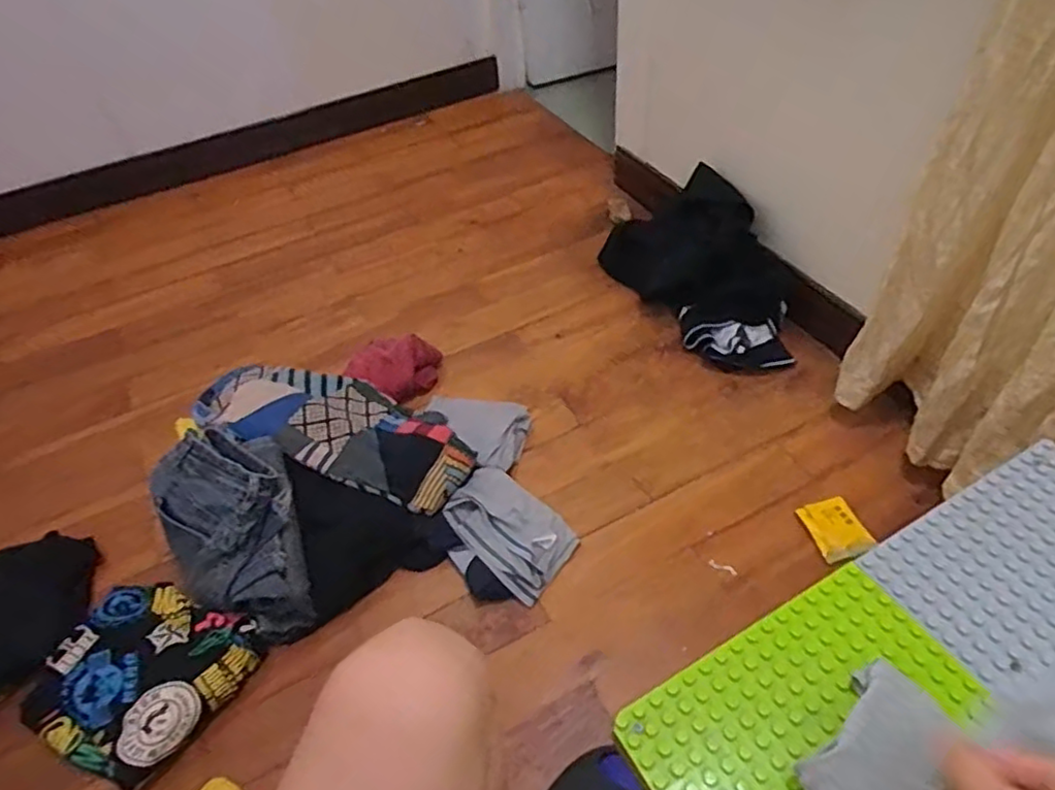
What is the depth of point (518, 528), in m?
0.955
